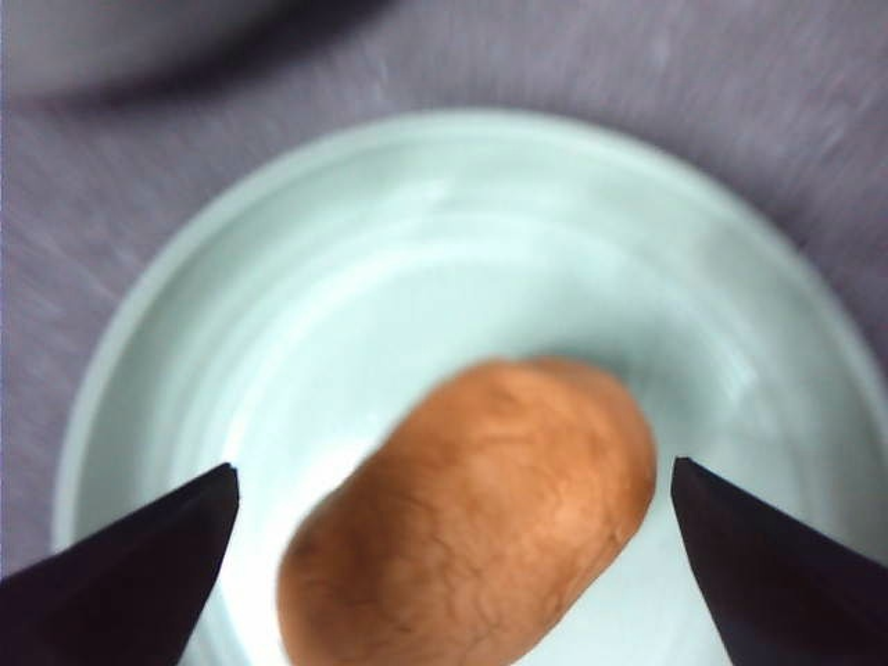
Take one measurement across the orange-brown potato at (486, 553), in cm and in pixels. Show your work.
Real size ≈ 4.7 cm
Edge pixels: (378, 449), (557, 621)
Size in pixels = √((557 − 378)² + (621 − 449)²) = 248 px
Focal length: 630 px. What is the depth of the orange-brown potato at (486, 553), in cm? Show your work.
Depth = focal length × real size / size in pixels = 630 × 4.7 / 248 = 11.9 cm
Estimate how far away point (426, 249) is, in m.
0.169
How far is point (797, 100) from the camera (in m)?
0.168
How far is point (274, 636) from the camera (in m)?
0.171
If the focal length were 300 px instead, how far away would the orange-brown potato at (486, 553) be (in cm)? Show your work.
Depth = focal length × real size / size in pixels = 300 × 4.7 / 248 = 5.7 cm
